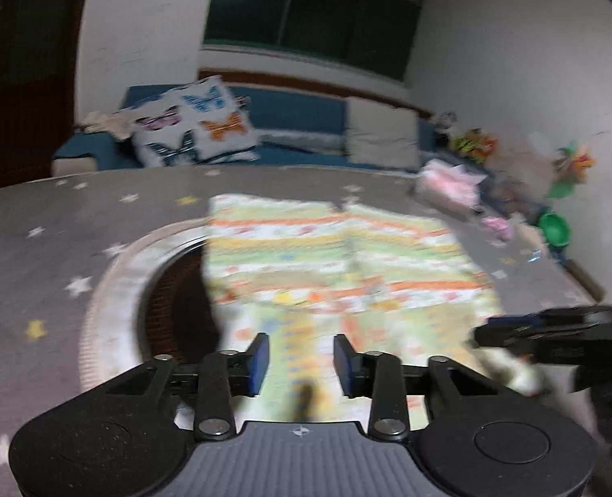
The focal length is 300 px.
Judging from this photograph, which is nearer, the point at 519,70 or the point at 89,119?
the point at 89,119

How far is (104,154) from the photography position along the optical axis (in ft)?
3.112

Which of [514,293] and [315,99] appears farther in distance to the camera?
[315,99]

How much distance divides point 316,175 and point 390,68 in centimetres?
279.7

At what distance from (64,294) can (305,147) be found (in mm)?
1786

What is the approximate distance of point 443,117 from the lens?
2.190 metres

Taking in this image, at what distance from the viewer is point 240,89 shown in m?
1.564

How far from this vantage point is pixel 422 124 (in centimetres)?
210.5

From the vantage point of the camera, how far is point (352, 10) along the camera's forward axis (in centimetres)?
212.5

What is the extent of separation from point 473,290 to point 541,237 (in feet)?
4.902

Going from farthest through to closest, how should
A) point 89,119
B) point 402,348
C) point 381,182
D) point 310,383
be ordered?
point 89,119
point 381,182
point 402,348
point 310,383

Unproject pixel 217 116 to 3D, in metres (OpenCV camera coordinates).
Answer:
(-0.431, -0.650, 1.334)

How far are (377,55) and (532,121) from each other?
162.5 cm

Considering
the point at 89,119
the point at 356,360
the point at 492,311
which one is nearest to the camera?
the point at 356,360

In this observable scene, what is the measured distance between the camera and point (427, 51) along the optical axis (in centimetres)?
232.5

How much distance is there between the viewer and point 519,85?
1567mm

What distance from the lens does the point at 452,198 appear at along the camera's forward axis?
0.506m

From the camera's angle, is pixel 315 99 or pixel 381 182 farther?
pixel 315 99

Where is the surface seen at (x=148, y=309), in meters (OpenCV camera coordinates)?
(-0.128, 0.048, 0.217)

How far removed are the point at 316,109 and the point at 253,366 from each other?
1.919 m

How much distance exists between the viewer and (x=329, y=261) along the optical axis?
0.317 m

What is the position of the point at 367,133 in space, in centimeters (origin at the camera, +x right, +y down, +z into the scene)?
(40.1, -76.4, 186.4)

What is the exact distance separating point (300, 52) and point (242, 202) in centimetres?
250.2
